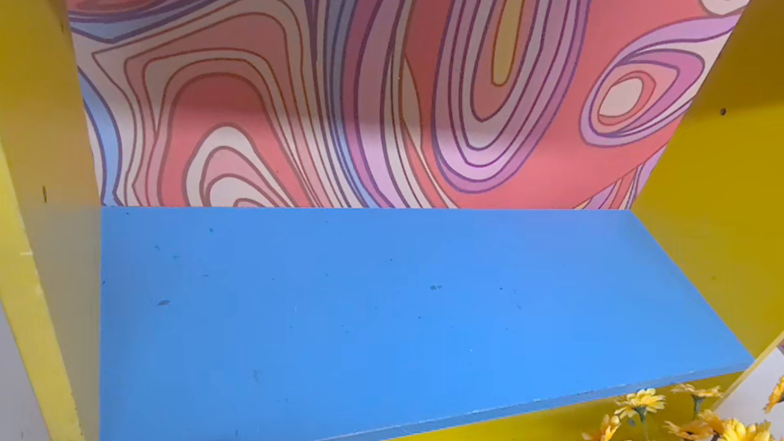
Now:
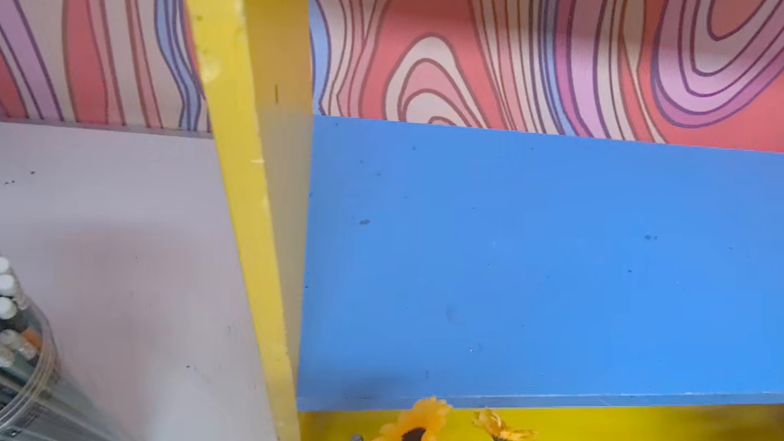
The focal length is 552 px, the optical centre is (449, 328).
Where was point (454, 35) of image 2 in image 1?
[248, 124]
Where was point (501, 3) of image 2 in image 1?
[289, 96]
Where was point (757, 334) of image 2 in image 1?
[526, 355]
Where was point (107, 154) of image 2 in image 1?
out of view
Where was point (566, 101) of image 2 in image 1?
[363, 177]
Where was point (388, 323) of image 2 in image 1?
[195, 393]
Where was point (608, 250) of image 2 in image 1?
[399, 302]
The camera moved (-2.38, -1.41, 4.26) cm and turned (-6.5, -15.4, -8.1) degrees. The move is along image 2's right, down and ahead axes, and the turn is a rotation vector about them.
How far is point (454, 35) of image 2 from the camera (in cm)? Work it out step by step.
In image 1: (248, 124)
Lens distortion: small, but non-square pixels can throw off triangulation
Depth by eye ≈ 53.4 cm
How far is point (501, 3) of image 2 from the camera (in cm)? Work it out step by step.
In image 1: (289, 96)
Lens distortion: small, but non-square pixels can throw off triangulation
Depth by eye ≈ 51.7 cm
